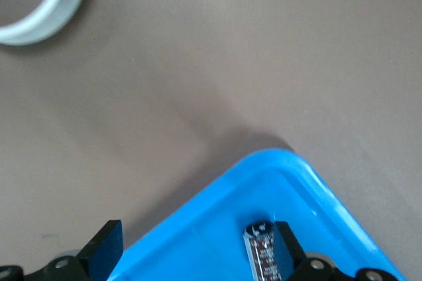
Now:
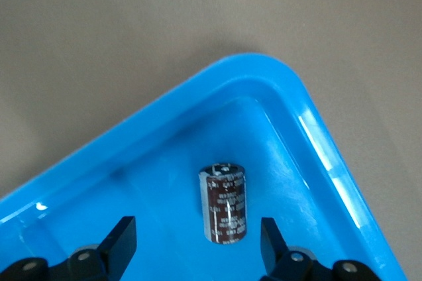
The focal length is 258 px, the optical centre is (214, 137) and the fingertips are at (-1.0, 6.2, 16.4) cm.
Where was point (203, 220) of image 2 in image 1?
[251, 268]
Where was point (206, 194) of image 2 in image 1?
[250, 250]
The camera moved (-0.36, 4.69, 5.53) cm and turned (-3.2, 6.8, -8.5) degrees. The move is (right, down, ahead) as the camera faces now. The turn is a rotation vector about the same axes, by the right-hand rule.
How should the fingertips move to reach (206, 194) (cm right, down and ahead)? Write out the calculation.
Match in image 1: (250, 250)
Lens distortion: small
Without the rotation = (250, 250) rotated by (3.2, -6.8, 8.5) degrees = (203, 234)
Shift in y = 234 - 194 = 40 px
Pixels from centre = 234 - 137 = 97 px
Depth = (focal length · move down - pixels from centre · move ahead) / shift = (258 · 4.69 - 97 · 5.53) / 40 = (1210.02 - 536.41) / 40 = 673.61 / 40 = 16.8 cm
Right of the camera = (x - centre x) · depth / focal length = (206 - 214) · 16.8 / 258 = -0.5 cm
Down from the camera = (y - centre y) · depth / focal length = (194 - 137) · 16.8 / 258 = 3.7 cm
Offset = (right, down, depth) - fingertips = (-0.5, 3.7, 16.8) - (-1.0, 6.2, 16.4) = (0.5, -2.5, 0.4) cm
Between the fingers? no
